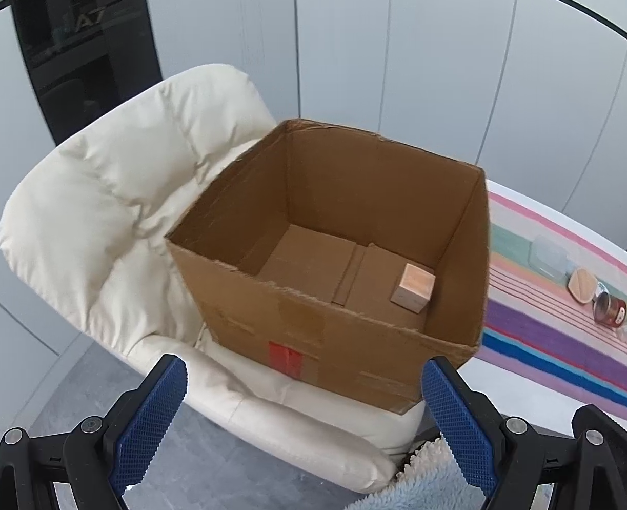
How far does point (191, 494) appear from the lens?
23.09 inches

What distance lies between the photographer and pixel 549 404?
326mm

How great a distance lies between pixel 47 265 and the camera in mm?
257

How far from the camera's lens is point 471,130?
44.30 inches

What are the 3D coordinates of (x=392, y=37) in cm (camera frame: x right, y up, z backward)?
(31.9, 87.1, -102.0)

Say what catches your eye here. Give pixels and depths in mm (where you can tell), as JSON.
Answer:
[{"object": "open brown cardboard box", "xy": [459, 255]}, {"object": "small wooden cube", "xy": [413, 288], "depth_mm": 450}]

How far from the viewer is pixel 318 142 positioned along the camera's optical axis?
44.7 centimetres

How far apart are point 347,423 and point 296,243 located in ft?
1.034

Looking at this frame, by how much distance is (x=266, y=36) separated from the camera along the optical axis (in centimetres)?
104.6

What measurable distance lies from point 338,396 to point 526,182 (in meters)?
1.259

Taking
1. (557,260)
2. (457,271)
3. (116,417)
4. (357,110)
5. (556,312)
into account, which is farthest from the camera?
(357,110)

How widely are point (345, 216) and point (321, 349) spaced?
281mm

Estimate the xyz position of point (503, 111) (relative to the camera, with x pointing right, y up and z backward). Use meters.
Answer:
(0.749, 0.575, -0.990)

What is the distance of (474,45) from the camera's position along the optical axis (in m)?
0.874

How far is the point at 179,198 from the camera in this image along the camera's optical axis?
0.470 metres

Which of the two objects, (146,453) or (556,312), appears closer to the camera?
(146,453)

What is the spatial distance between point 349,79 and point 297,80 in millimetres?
272

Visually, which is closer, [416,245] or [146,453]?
[146,453]
